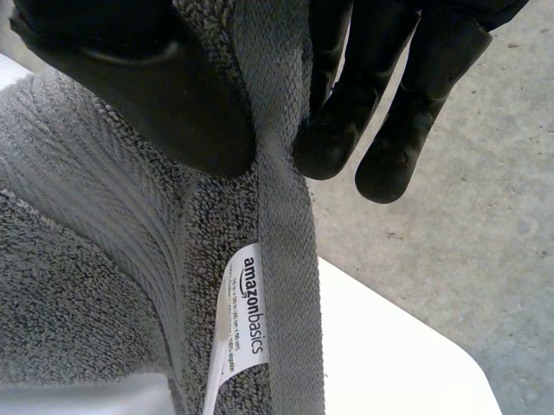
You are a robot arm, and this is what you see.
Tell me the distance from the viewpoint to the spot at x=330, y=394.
35.4 centimeters.

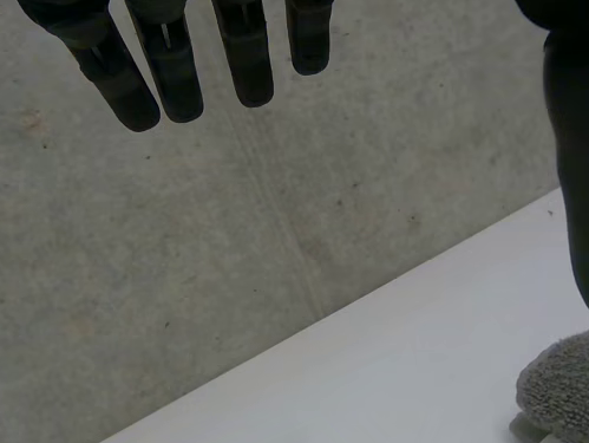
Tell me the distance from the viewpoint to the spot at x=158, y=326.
63.2 centimeters.

